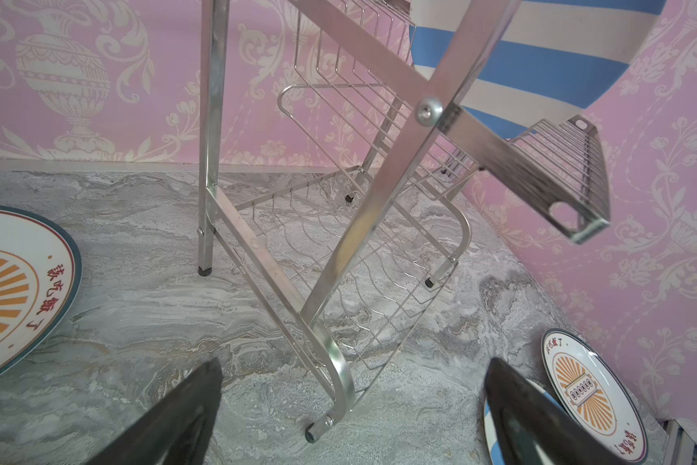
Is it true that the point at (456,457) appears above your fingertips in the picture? No.
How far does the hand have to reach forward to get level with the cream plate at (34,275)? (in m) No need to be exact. Around 0.16 m to go.
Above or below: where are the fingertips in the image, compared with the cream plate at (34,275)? The fingertips appear below the cream plate at (34,275) in the image.
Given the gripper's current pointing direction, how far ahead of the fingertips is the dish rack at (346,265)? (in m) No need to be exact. Estimated 0.07 m.
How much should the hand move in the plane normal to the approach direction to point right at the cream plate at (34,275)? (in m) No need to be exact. You'd move 0.33 m left and 0.09 m down.
